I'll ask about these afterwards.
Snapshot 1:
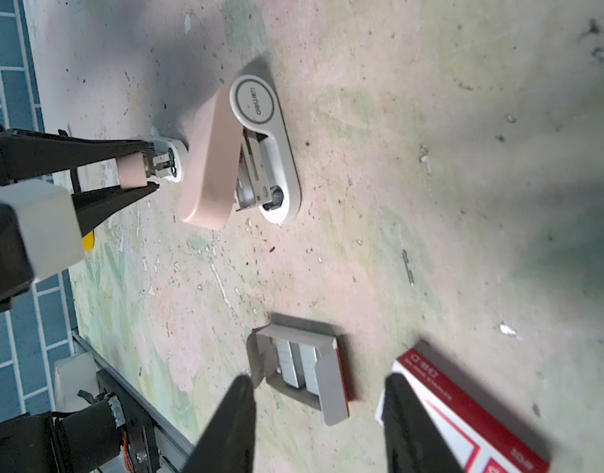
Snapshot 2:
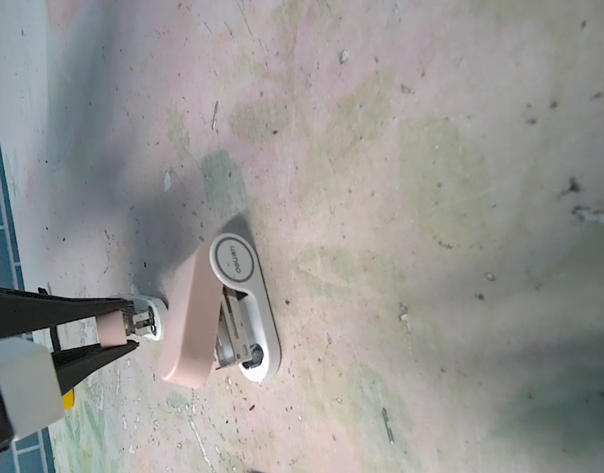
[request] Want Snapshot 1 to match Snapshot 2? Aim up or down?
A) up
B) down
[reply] A) up
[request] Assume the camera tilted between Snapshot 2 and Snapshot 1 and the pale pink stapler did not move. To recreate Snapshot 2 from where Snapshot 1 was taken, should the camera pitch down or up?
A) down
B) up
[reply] B) up
